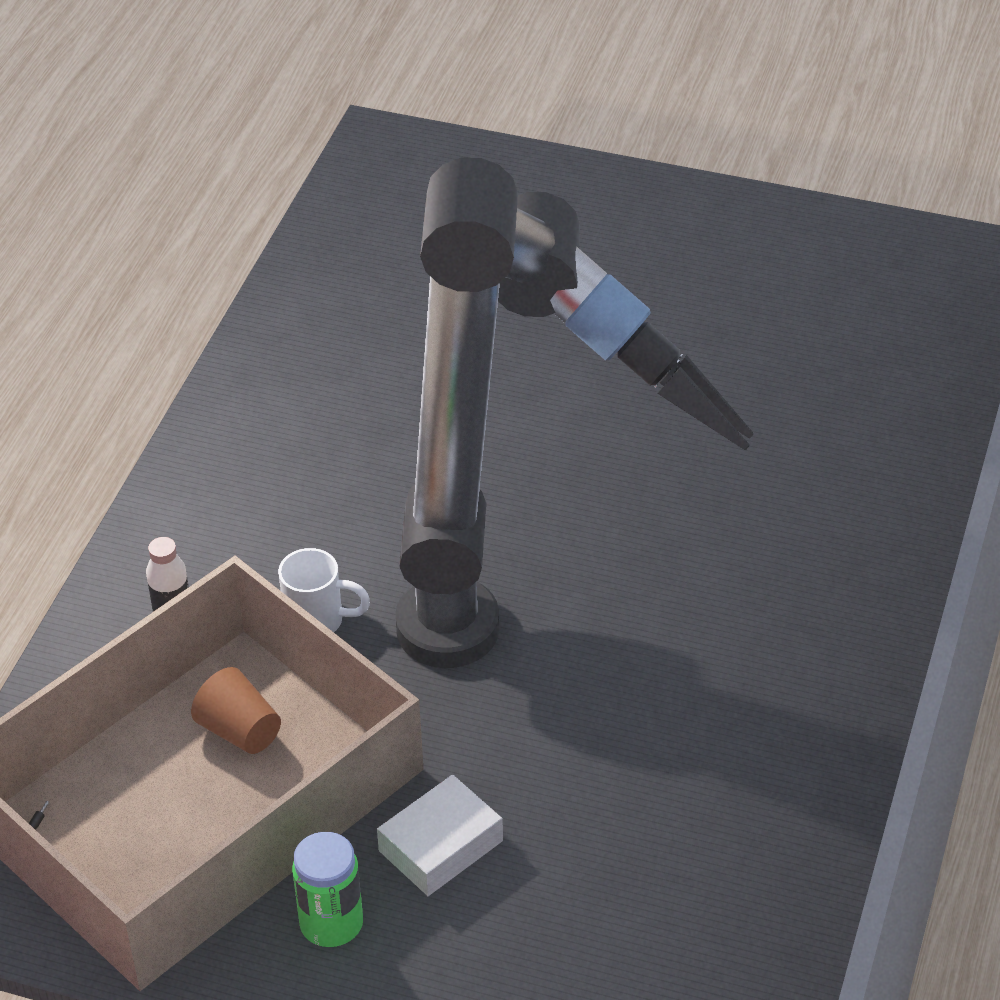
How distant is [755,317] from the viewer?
3.28 m

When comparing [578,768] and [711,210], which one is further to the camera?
[711,210]

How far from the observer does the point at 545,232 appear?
259.2 cm

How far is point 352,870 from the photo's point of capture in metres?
2.54

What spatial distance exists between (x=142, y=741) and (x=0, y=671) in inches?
37.69

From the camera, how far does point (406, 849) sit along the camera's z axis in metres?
2.64

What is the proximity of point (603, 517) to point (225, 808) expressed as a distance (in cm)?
60.4

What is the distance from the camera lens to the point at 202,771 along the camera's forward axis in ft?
9.08

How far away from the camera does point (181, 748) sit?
2792 millimetres

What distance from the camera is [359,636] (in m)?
2.91

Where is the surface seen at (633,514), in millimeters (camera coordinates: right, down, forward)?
(160, 17, 3033)

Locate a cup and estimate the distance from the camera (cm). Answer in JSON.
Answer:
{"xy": [236, 711], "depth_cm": 274.3}

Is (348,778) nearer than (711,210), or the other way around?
(348,778)

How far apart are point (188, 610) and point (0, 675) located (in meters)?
0.97

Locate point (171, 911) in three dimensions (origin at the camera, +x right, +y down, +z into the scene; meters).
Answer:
(-0.331, 0.414, 2.540)

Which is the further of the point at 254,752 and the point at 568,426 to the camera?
the point at 568,426

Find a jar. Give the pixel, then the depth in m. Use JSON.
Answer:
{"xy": [327, 889], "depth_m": 2.535}

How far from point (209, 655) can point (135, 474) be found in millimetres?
319

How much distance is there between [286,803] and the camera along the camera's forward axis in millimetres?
2595
